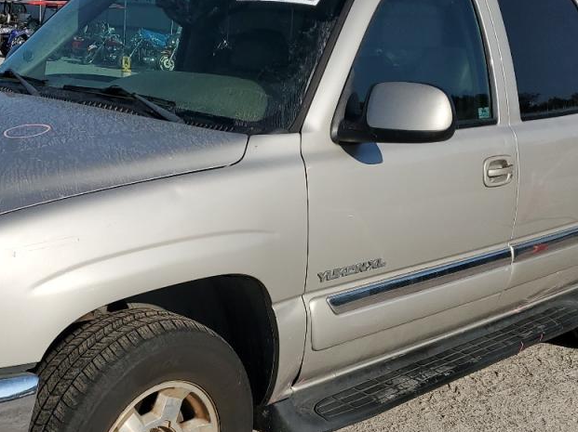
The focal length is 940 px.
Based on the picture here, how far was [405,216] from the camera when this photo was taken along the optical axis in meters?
3.36

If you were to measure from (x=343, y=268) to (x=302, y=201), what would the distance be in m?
0.33

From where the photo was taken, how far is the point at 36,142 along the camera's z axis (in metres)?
2.80

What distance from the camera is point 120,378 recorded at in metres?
2.41

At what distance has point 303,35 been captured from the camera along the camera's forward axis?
3.28 m

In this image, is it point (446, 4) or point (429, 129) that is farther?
point (446, 4)

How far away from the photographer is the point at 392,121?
118 inches

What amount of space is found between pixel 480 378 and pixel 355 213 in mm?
1911

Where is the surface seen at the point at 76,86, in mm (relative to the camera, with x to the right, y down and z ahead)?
(-797, -486, 3520)

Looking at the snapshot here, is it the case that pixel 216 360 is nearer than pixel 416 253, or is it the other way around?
pixel 216 360

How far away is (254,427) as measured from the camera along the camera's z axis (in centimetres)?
328

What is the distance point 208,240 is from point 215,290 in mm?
384

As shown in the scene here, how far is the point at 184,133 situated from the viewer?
298 centimetres

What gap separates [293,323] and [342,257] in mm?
292

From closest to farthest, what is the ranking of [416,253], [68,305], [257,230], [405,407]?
[68,305] < [257,230] < [416,253] < [405,407]

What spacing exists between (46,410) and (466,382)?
9.12 ft

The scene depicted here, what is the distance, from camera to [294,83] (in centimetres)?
316

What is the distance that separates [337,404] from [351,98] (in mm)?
1049

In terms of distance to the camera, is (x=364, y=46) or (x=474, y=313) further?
(x=474, y=313)

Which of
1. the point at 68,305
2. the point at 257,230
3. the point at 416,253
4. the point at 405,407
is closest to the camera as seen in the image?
the point at 68,305

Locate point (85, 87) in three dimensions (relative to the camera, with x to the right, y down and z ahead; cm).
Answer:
(-76, -48, 349)

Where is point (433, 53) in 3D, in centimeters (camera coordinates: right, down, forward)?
(54, -61, 366)

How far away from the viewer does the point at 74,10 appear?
4050 millimetres
